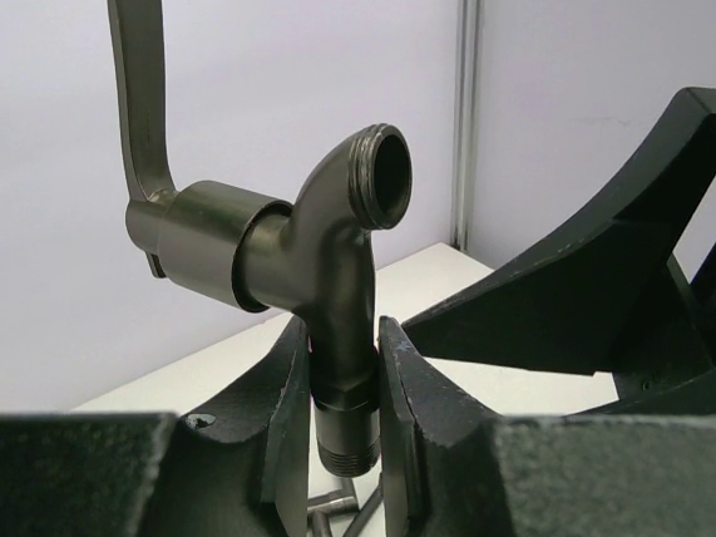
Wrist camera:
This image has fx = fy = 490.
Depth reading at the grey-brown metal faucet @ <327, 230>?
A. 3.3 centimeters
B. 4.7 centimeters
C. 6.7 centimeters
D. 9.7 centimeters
D

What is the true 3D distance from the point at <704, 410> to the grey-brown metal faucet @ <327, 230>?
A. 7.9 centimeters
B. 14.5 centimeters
A

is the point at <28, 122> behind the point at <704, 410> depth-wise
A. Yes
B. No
A

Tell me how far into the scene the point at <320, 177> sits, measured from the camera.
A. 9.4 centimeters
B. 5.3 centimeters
A

